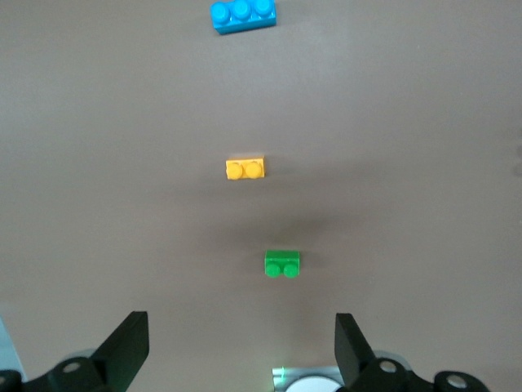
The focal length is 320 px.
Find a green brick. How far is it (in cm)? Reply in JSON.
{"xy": [282, 265], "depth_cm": 56.8}
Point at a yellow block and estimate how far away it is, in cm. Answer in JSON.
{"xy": [245, 168], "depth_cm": 52.1}
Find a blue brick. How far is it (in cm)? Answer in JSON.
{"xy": [242, 15], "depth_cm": 46.0}
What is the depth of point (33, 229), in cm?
62.4
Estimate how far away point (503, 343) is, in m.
0.634
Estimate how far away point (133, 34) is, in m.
0.513
